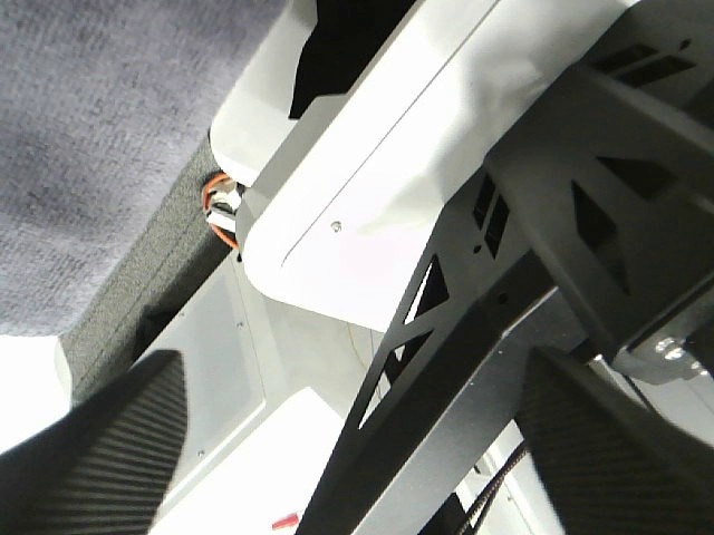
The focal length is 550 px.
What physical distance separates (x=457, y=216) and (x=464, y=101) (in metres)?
0.080

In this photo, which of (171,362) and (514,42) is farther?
(514,42)

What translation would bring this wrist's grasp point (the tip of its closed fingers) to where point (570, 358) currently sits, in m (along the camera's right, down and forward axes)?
(0.042, -0.009, -0.012)

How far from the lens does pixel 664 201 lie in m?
0.230

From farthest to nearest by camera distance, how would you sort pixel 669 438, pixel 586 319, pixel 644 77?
1. pixel 644 77
2. pixel 586 319
3. pixel 669 438

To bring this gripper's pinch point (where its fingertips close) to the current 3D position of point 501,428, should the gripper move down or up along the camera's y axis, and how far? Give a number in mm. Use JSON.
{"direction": "down", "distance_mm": 82}

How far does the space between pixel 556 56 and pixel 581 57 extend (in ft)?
0.058

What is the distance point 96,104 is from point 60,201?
2.8cm

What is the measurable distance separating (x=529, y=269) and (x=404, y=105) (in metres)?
0.131

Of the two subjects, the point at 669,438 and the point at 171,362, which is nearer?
the point at 669,438

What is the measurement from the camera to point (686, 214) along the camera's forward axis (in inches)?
8.53

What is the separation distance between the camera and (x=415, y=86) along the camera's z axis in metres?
0.345

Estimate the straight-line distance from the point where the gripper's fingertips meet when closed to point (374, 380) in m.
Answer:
0.246

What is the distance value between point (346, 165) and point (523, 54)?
13.4 cm

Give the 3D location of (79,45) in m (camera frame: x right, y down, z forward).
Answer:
(-0.056, -0.040, 0.113)

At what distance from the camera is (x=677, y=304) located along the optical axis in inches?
7.83

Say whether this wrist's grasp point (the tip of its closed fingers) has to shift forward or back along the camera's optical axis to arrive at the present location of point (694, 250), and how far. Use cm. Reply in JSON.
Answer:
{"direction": "forward", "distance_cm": 8.4}

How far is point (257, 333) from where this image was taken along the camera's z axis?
2.800 feet

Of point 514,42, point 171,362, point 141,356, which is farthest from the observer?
point 141,356

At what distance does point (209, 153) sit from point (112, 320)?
1.434 ft

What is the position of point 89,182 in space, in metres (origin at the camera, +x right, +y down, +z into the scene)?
(-0.063, -0.015, 0.133)

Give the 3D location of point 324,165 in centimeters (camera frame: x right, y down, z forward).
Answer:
(-2.0, -5.1, 36.2)

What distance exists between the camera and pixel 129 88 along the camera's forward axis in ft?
0.398

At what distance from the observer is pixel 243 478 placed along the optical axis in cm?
86.4

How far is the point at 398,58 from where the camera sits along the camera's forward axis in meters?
0.327

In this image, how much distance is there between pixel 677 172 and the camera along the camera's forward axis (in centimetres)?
23.3

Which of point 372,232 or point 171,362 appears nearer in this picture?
point 171,362
